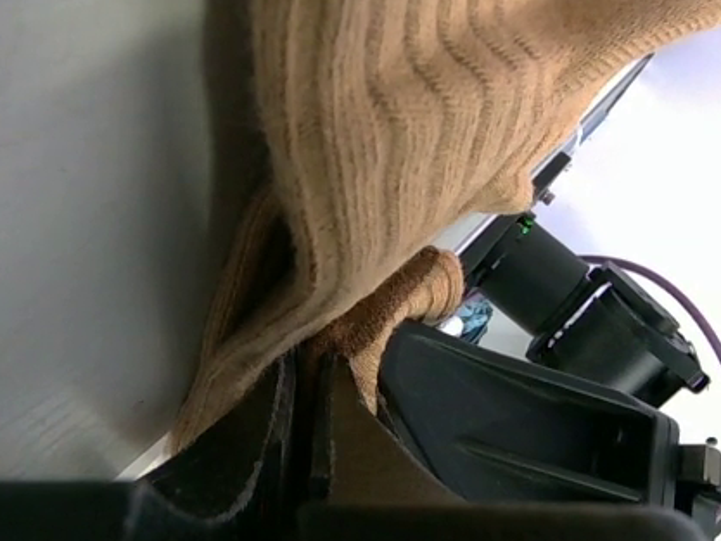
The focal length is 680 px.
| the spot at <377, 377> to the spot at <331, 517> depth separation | 0.120 metres |
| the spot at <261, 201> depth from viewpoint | 0.089 metres |
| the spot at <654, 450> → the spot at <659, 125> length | 0.560 metres |
